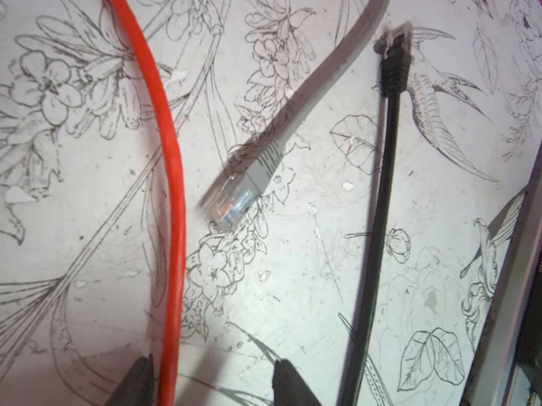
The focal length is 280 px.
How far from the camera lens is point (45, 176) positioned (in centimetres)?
8.0

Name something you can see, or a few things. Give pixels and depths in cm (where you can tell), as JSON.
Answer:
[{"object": "black cable", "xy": [376, 251]}, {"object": "orange cable", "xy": [175, 185]}, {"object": "grey plug", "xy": [231, 202], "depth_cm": 11.4}]

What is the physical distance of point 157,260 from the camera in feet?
0.322

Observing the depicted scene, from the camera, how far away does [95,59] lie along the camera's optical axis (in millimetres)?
95

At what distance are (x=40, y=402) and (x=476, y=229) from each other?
0.276 m

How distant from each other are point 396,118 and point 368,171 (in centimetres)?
3.5

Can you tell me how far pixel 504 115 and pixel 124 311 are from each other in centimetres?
34.2

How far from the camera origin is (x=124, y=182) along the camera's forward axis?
3.74 inches

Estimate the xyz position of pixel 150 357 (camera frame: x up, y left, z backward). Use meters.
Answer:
(-0.046, 0.039, -0.084)

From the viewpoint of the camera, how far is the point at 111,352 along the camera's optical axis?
0.278 ft

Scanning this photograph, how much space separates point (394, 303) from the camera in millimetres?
176

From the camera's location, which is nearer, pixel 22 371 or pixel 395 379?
pixel 22 371

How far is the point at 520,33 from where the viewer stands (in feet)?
1.157

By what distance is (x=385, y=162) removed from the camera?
0.586ft

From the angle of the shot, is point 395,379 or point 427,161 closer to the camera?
point 395,379

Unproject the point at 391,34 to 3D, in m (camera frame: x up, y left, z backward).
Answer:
(0.103, -0.075, -0.211)

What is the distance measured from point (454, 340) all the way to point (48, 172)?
9.51 inches

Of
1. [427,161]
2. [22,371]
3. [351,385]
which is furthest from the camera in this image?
[427,161]
